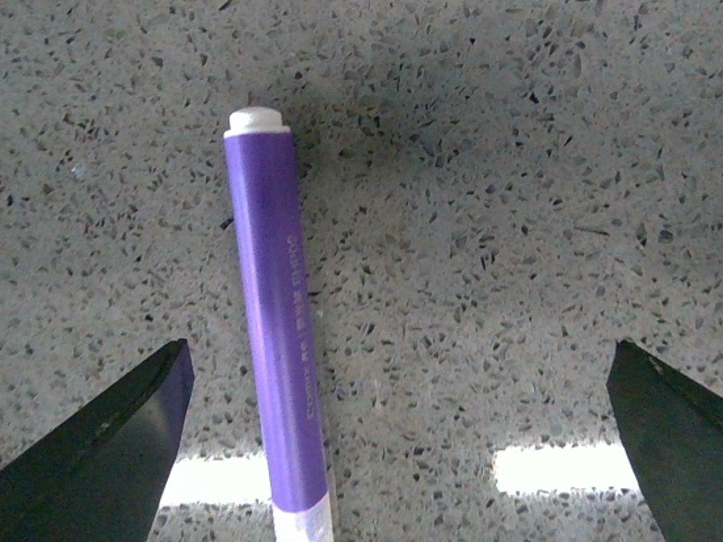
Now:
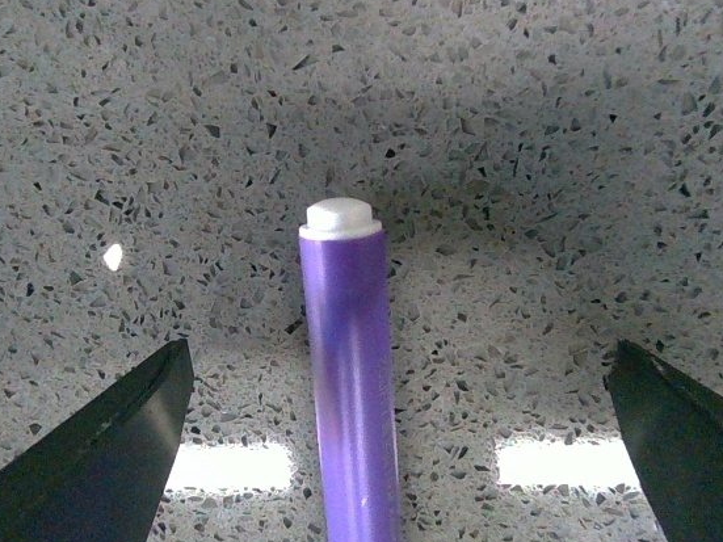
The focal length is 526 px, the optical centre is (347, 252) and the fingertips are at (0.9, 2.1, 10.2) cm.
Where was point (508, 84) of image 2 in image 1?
[388, 16]
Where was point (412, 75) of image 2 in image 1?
[313, 11]
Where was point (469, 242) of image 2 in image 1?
[364, 146]
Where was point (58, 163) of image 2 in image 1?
[33, 92]
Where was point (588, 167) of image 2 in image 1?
[456, 81]
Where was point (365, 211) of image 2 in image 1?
[275, 115]
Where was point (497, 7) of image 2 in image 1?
out of view
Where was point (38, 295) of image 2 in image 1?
[17, 205]
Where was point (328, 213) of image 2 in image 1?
[245, 115]
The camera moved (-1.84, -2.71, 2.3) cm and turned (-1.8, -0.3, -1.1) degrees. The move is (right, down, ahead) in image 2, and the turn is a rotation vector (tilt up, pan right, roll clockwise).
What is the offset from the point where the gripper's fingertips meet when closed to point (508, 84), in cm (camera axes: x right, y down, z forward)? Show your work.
In image 1: (388, 16)
Lens distortion: small
Without the rotation = (388, 16) rotated by (1.8, 0.3, 1.1) degrees = (396, -3)
Shift in x = 396 − 508 = -112 px
Pixels from centre = 396 − 347 = 49 px
Depth = (focal length × move right − pixels from centre × move ahead) / shift = (526 × (-1.84) − 49 × 2.3) / (-112) = (-967.84 − 112.7) / (-112) = -1080.54 / (-112) = 9.6 cm
Right of the camera = (x − centre x) × depth / focal length = (508 − 347) × 9.6 / 526 = 2.9 cm
Down from the camera = (y − centre y) × depth / focal length = (84 − 252) × 9.6 / 526 = -3.1 cm
Offset = (right, down, depth) − fingertips = (2.9, -3.1, 9.6) − (0.9, 2.1, 10.2) = (2.0, -5.2, -0.6) cm
Is that point where the fingertips would close? no
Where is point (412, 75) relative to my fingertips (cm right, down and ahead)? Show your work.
In image 1: (313, 11)
Lens distortion: small
Without the rotation = (313, 11) rotated by (1.8, 0.3, 1.1) degrees = (320, -10)
Shift in x = 320 − 412 = -92 px
Pixels from centre = 320 − 347 = -27 px
Depth = (focal length × move right − pixels from centre × move ahead) / shift = (526 × (-1.84) − (-27) × 2.3) / (-92) = (-967.84 − (-62.1)) / (-92) = -905.74 / (-92) = 9.8 cm
Right of the camera = (x − centre x) × depth / focal length = (412 − 347) × 9.8 / 526 = 1.2 cm
Down from the camera = (y − centre y) × depth / focal length = (75 − 252) × 9.8 / 526 = -3.3 cm
Offset = (right, down, depth) − fingertips = (1.2, -3.3, 9.8) − (0.9, 2.1, 10.2) = (0.3, -5.4, -0.4) cm
Is that point where the fingertips would close? no
